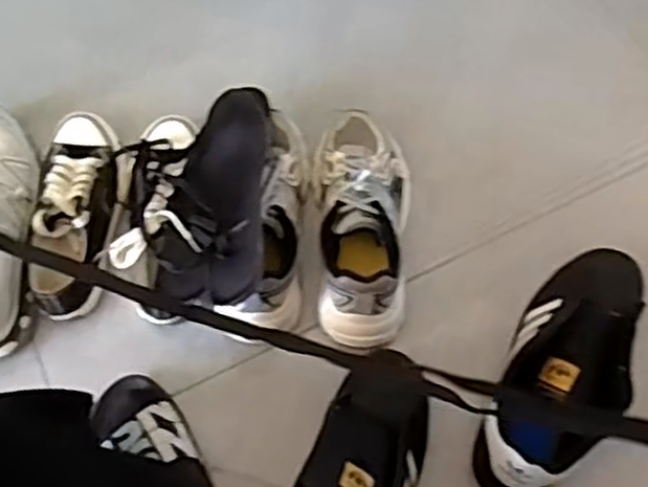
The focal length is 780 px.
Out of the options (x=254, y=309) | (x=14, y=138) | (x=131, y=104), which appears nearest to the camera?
(x=254, y=309)

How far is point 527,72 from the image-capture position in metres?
1.089

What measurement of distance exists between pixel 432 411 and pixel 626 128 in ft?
1.587

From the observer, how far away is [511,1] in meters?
1.110

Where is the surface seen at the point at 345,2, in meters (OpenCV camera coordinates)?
(0.031, -0.349, 1.125)

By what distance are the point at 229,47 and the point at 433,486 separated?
25.34 inches

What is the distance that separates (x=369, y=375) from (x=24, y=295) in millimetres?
385

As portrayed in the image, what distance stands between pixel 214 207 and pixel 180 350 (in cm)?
17.4

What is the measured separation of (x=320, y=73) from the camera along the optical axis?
1.090 metres

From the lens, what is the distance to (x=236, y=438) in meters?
0.832

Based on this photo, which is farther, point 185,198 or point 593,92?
point 593,92

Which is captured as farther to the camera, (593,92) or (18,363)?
(593,92)

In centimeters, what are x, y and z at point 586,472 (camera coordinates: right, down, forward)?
(26.0, 22.7, 80.3)

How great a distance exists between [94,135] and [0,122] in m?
0.115

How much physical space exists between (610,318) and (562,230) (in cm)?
12.5

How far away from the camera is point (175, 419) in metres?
0.787

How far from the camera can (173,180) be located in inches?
34.06

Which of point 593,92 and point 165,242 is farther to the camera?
point 593,92

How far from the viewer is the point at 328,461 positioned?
705 mm

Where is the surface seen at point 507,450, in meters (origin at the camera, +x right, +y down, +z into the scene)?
(0.163, 0.185, 0.721)

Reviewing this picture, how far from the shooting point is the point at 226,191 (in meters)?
0.812

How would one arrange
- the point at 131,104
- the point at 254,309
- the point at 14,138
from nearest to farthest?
the point at 254,309
the point at 14,138
the point at 131,104

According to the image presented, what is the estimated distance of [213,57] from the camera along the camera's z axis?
1085 millimetres
